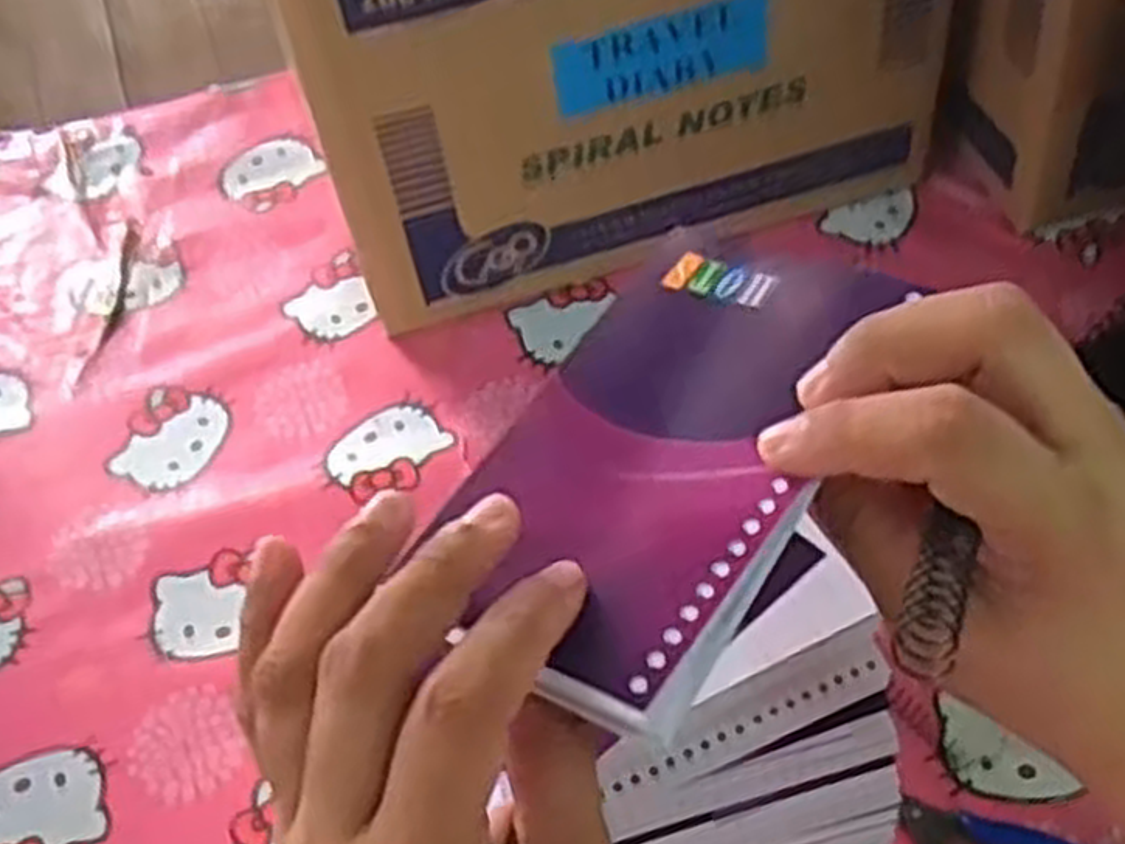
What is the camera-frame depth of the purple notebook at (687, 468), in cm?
28.6
